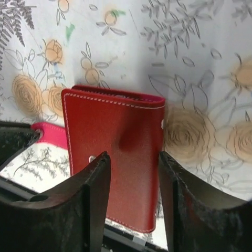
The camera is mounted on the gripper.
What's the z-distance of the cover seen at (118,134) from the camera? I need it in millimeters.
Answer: 151
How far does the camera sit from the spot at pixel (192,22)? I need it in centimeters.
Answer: 12.1
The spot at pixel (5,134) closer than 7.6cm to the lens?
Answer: no
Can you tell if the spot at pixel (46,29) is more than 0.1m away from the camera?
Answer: yes
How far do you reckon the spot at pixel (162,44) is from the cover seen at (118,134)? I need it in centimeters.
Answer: 6.2
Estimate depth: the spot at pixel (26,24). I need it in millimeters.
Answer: 181
